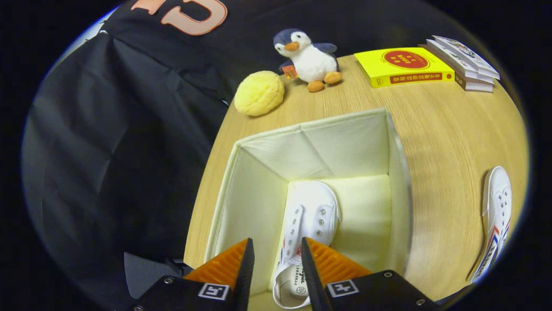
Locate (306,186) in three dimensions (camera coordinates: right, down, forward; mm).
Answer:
(53, 59, 292)

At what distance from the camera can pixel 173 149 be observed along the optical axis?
851mm

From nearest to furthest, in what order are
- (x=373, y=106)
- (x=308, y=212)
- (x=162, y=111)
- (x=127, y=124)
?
(x=308, y=212) → (x=373, y=106) → (x=127, y=124) → (x=162, y=111)

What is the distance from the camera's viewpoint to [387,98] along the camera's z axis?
33.0 centimetres

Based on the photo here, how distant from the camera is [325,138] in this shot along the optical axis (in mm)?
197

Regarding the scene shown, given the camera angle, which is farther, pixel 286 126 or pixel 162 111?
pixel 162 111

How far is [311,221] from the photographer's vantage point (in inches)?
9.53

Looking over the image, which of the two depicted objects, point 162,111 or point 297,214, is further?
point 162,111

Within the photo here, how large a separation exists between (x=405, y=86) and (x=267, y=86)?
37.5cm

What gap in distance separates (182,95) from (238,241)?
3.098 ft

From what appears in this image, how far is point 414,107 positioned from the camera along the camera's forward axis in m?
0.280

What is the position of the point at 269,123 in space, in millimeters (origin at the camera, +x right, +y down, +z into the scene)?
(-19, -109, 511)

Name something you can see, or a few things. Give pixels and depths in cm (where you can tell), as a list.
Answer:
- table [440,130]
- storage box [252,184]: 24.2 cm
- penguin toy [308,58]: 40.6 cm
- yellow round plush [259,93]: 46.6 cm

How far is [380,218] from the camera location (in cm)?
21.4

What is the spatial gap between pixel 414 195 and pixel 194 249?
534 millimetres

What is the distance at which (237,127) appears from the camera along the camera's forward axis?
604mm

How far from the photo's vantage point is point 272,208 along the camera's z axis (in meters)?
0.273

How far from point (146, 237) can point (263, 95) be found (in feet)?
3.094
